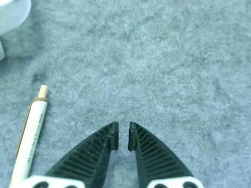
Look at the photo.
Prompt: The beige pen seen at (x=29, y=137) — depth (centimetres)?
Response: ~13.5 cm

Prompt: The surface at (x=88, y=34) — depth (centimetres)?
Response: ~16.1 cm

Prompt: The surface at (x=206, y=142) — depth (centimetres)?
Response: ~13.8 cm

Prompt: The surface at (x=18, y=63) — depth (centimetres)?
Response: ~15.7 cm

